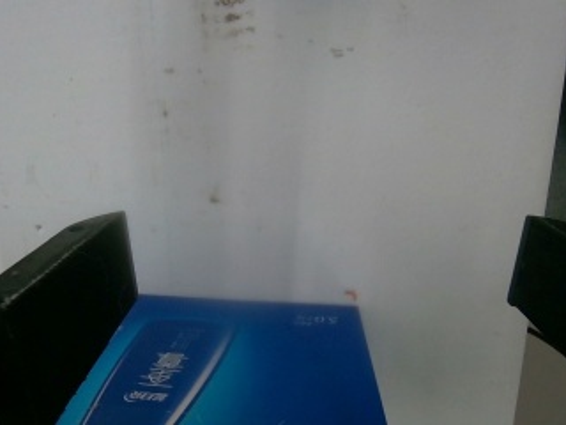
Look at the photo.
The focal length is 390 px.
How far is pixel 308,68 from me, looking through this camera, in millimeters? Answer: 283
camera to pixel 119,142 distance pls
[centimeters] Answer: 30
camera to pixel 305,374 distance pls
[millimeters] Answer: 225
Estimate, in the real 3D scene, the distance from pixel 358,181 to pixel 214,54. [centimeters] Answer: 14
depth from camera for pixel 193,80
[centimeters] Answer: 29
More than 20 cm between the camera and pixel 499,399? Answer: yes
